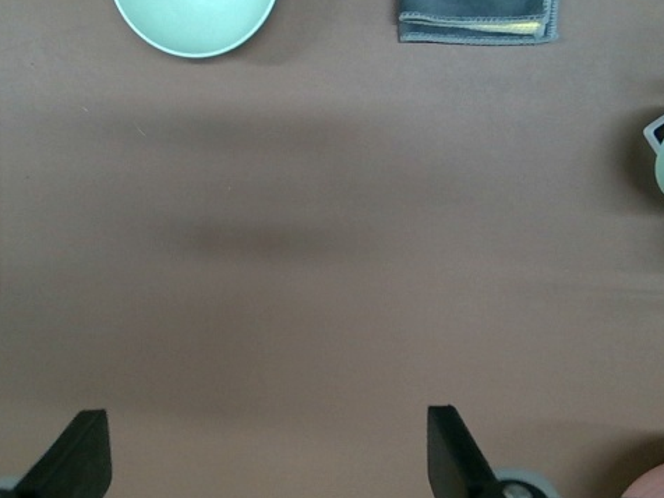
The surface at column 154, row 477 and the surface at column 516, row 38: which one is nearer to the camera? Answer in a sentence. The surface at column 516, row 38 is closer.
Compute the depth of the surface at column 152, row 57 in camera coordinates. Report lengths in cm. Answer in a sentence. That's 45.8 cm.
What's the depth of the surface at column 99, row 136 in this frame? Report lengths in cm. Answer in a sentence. It's roughly 48.1 cm from the lens.
